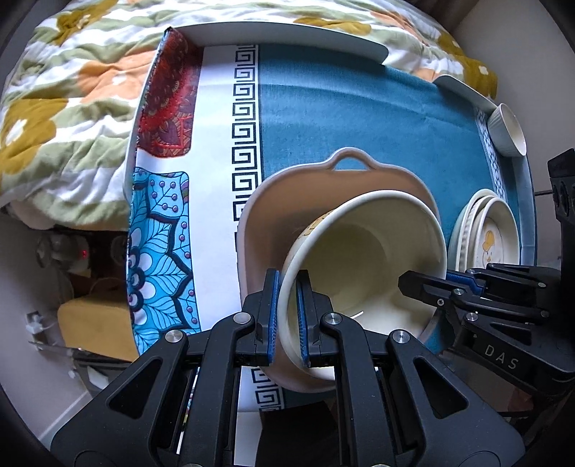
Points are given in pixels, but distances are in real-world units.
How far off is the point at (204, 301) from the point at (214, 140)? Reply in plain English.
Around 0.140 meters, point to point.
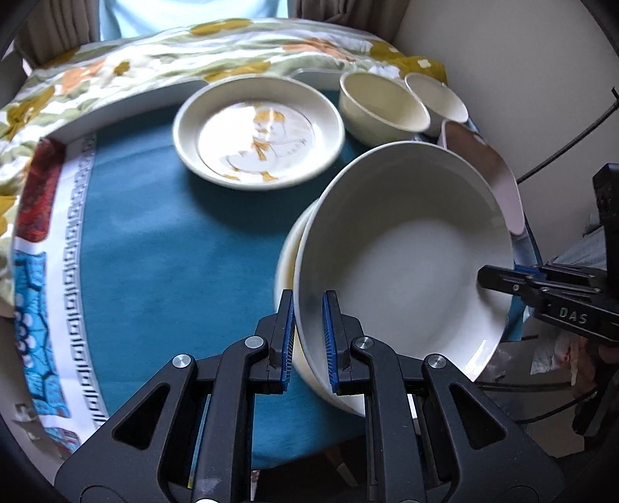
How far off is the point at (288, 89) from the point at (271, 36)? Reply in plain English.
Around 0.692 meters, point to point.
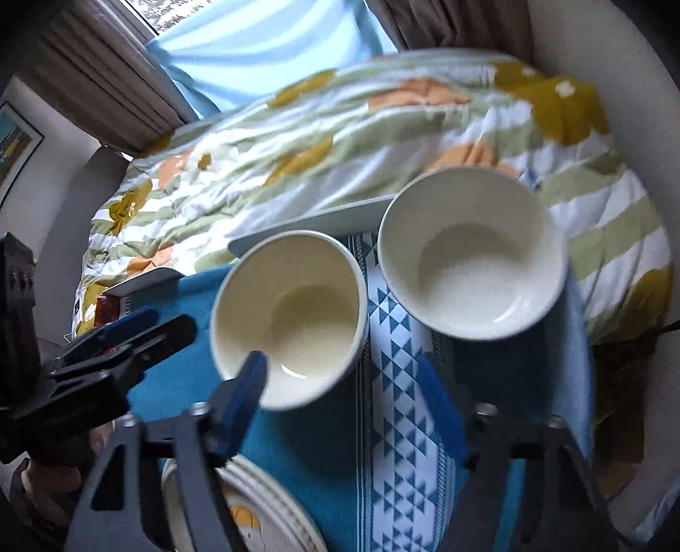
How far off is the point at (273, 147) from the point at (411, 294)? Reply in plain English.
Around 0.690 meters, point to point.
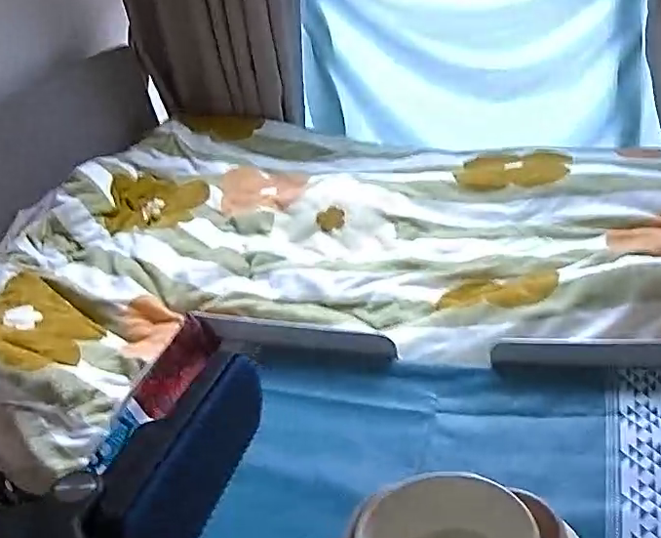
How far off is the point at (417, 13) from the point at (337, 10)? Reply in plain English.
Around 0.246 meters, point to point.
